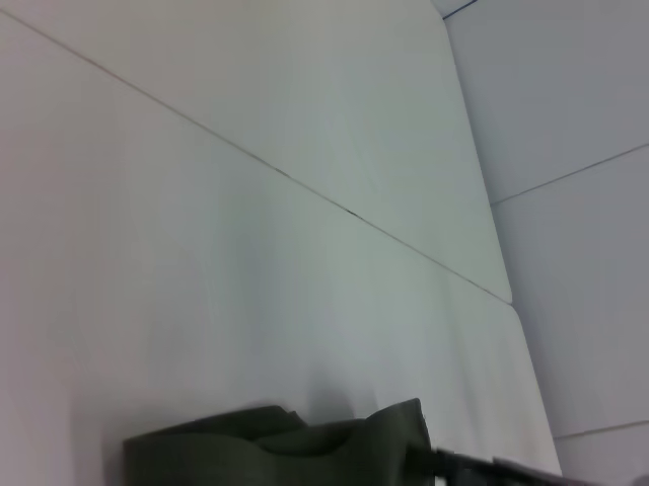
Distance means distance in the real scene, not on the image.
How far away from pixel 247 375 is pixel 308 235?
6.09 inches

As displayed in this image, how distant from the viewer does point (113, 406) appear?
0.978 feet

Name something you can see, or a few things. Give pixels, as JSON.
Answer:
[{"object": "shirt", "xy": [285, 450]}]

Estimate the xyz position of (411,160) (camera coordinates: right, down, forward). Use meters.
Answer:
(0.117, -0.110, 0.778)

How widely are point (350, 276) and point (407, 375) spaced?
11.0cm

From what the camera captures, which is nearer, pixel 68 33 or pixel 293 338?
pixel 68 33

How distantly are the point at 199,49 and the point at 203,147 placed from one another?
0.288ft

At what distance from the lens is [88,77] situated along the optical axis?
0.36 metres

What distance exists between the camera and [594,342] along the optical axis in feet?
2.95

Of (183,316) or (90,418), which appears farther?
(183,316)

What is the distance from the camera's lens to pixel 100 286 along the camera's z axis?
0.32 m

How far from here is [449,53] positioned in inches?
44.32

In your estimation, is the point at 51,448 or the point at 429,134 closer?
the point at 51,448

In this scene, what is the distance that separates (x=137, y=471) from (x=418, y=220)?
502 millimetres

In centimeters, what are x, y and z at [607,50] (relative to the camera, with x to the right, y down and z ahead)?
(45.4, -31.0, 97.8)

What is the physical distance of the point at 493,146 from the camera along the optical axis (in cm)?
106.0

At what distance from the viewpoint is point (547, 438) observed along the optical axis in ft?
2.80

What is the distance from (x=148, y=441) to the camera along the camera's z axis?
29.5 cm
